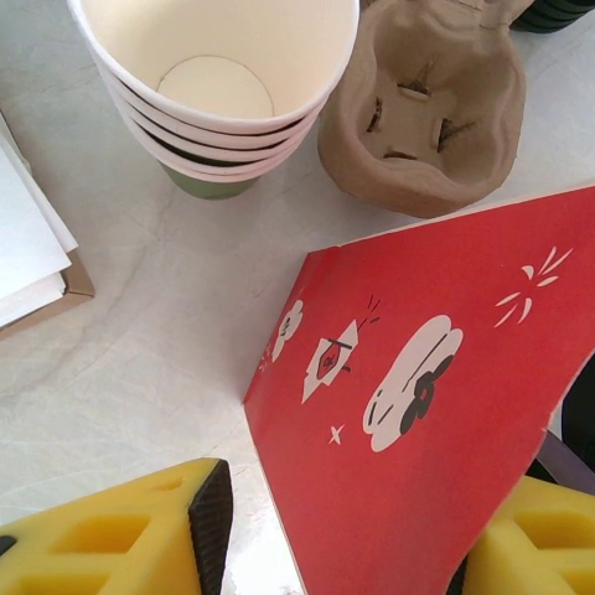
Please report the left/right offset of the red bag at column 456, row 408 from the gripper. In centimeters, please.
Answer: right 2.2 cm
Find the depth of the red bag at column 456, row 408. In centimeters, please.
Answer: 8.7 cm
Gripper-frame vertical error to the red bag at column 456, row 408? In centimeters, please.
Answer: up 1.7 cm
